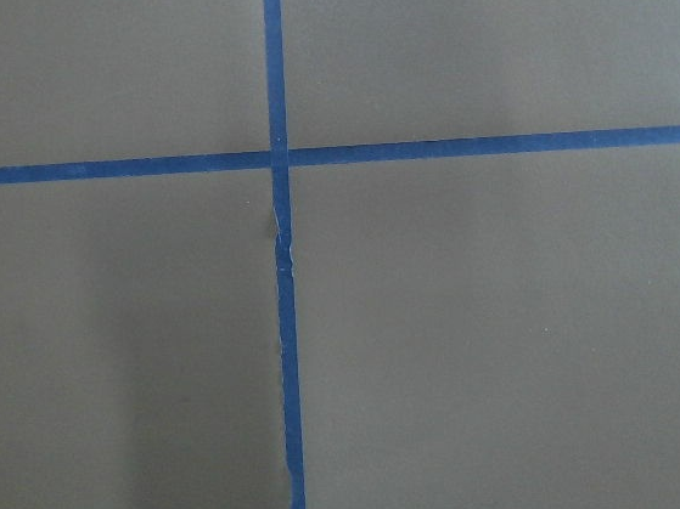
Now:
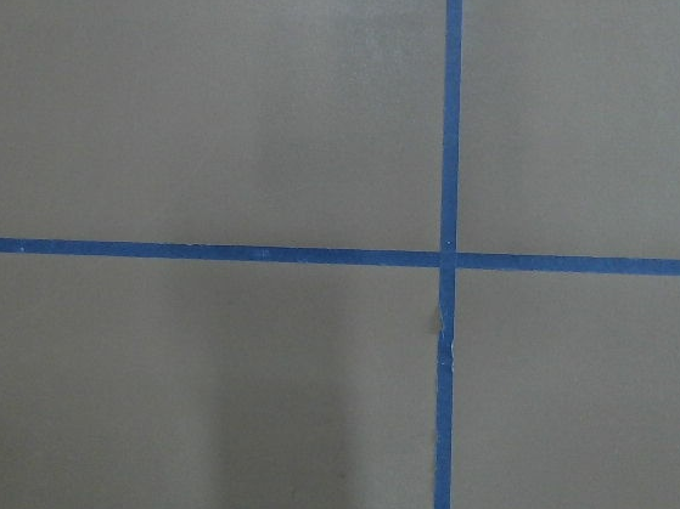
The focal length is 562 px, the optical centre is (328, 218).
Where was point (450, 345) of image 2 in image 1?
[288, 249]
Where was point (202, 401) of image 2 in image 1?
[27, 337]
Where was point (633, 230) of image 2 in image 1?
[470, 108]
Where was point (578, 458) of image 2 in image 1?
[429, 353]
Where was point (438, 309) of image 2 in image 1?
[273, 212]
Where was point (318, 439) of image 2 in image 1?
[156, 364]
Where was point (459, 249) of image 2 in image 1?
[290, 146]
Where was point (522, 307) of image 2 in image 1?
[361, 202]
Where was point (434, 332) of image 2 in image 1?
[271, 237]
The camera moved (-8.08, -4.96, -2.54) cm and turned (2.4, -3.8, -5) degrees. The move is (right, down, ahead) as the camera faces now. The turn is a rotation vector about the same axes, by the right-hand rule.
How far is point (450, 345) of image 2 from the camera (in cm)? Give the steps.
In image 1: (288, 249)
Lens distortion: small
Without the rotation = (288, 249) rotated by (-2.4, 3.8, 5) degrees = (322, 271)
Shift in x = 322 - 450 = -128 px
Pixels from centre = 322 - 328 = -6 px
Depth = (focal length * move right - pixels from centre * move ahead) / shift = (562 * (-8.08) - (-6) * (-2.54)) / (-128) = (-4540.96 - 15.24) / (-128) = -4556.2 / (-128) = 35.6 cm
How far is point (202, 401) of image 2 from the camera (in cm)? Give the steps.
In image 1: (27, 337)
Lens distortion: small
Without the rotation = (27, 337) rotated by (-2.4, 3.8, 5) degrees = (61, 333)
Shift in x = 61 - 202 = -141 px
Pixels from centre = 61 - 328 = -267 px
Depth = (focal length * move right - pixels from centre * move ahead) / shift = (562 * (-8.08) - (-267) * (-2.54)) / (-141) = (-4540.96 - 678.18) / (-141) = -5219.14 / (-141) = 37.0 cm
